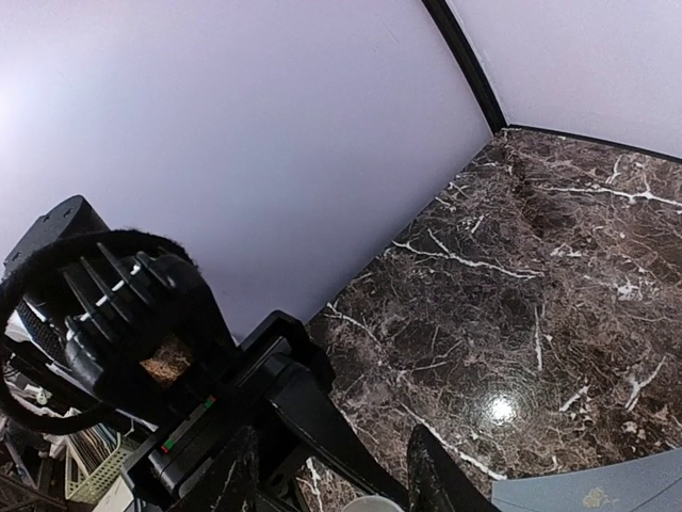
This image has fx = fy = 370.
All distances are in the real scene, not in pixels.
[request] How distant is the spot at (407, 121) from the spot at (88, 73)?
[reply] 54.9 cm.
[request] camera to the spot at (194, 344) distance pls
[reply] 9.0 cm.
[request] does the spot at (390, 105) exceed 30 cm in distance from the camera
[reply] Yes.
[request] how far away is the spot at (88, 73) from the camera in this shot
[reply] 40.6 cm.
